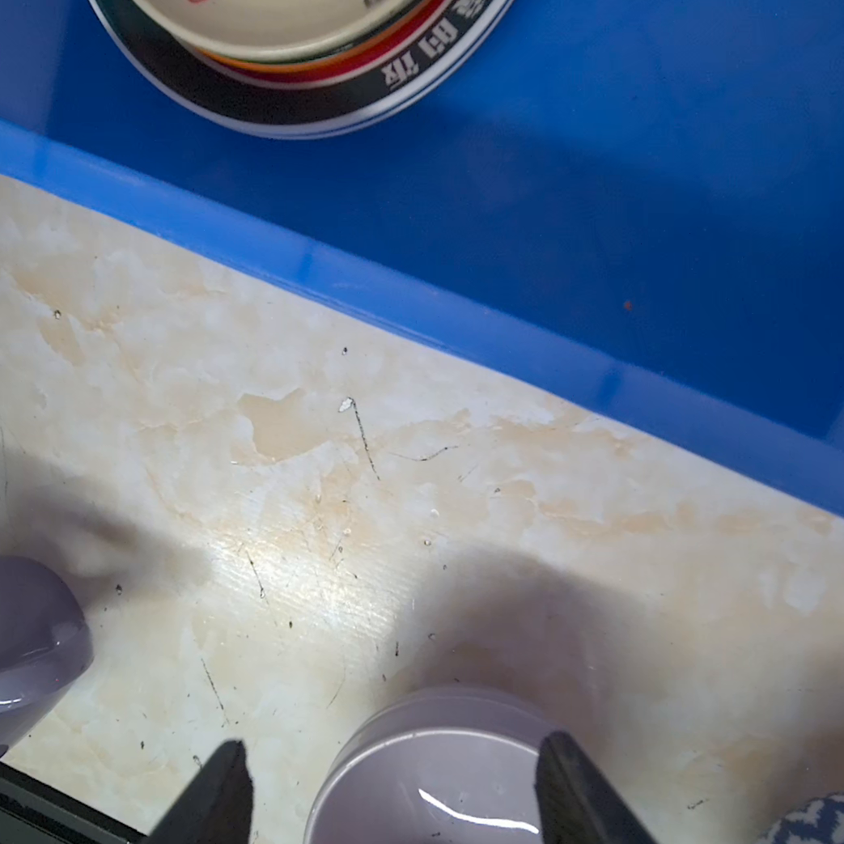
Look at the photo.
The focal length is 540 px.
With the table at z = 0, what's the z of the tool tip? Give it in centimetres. About 14.1 cm.
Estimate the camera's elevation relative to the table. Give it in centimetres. About 22.5 cm.
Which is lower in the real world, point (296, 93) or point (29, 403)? Point (29, 403).
